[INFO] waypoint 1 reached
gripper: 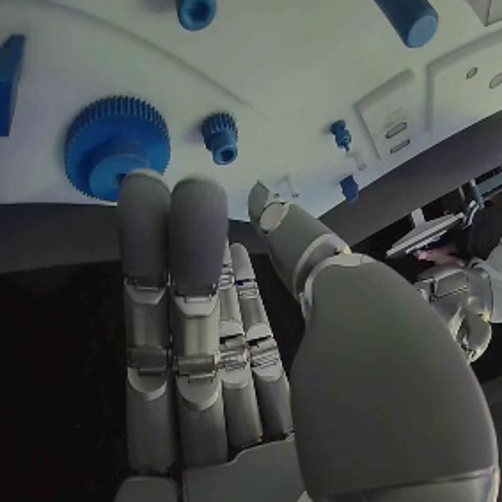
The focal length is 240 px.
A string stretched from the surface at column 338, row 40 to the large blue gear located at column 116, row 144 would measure 13 cm.
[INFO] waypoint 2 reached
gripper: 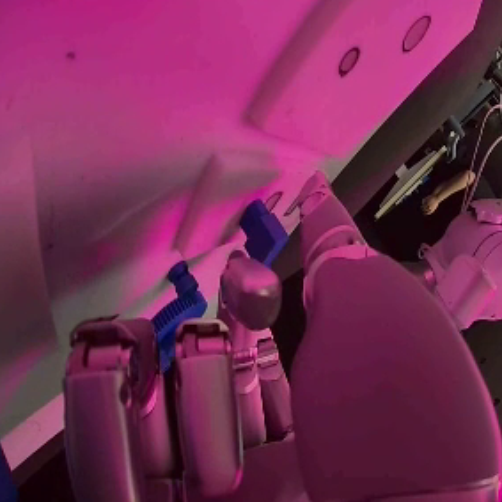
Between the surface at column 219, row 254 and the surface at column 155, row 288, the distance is 5 cm.
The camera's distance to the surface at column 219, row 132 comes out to 9 cm.
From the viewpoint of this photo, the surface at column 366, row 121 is 15 cm away.
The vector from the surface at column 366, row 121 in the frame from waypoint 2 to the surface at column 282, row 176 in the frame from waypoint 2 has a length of 7 cm.
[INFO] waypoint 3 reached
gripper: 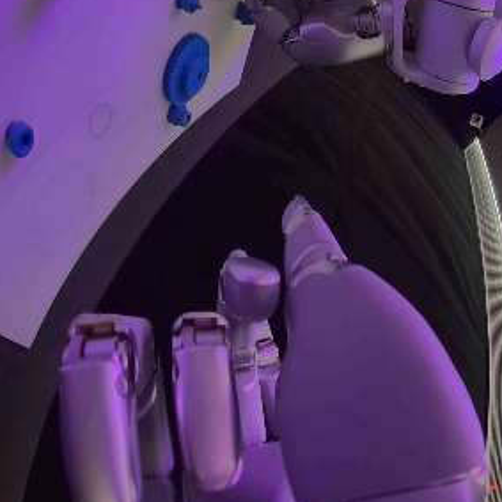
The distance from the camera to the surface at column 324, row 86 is 114 cm.
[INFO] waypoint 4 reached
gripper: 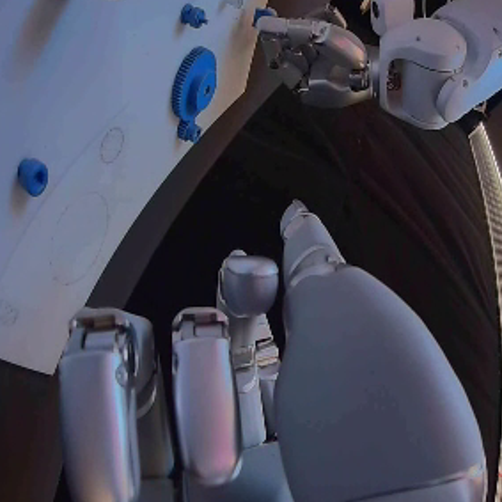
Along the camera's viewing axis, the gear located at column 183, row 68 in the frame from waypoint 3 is 21 cm out.
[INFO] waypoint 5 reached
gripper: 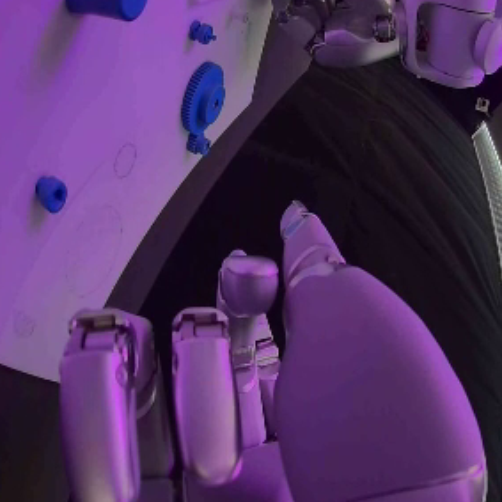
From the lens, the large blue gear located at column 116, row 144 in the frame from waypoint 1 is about 11 cm away.
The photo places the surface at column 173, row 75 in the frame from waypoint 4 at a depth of 19 cm.
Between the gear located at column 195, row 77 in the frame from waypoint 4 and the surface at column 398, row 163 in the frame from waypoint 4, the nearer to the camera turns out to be the gear located at column 195, row 77 in the frame from waypoint 4.
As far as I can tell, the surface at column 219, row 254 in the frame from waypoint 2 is 17 cm from the camera.
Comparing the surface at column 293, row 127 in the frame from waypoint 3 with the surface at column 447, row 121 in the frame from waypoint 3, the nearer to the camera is the surface at column 293, row 127 in the frame from waypoint 3.
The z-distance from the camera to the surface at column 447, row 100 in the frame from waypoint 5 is 203 cm.
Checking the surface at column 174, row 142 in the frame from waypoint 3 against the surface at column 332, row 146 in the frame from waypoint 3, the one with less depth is the surface at column 174, row 142 in the frame from waypoint 3.
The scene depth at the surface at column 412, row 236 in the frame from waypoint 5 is 85 cm.
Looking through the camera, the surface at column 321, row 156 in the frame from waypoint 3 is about 87 cm away.
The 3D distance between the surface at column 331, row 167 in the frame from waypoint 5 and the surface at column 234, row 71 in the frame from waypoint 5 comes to 66 cm.
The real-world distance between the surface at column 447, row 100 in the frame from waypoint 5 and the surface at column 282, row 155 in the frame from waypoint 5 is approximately 277 cm.
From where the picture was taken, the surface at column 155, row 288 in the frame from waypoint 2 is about 14 cm away.
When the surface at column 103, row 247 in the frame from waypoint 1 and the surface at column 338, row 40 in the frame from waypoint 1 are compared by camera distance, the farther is the surface at column 103, row 247 in the frame from waypoint 1.
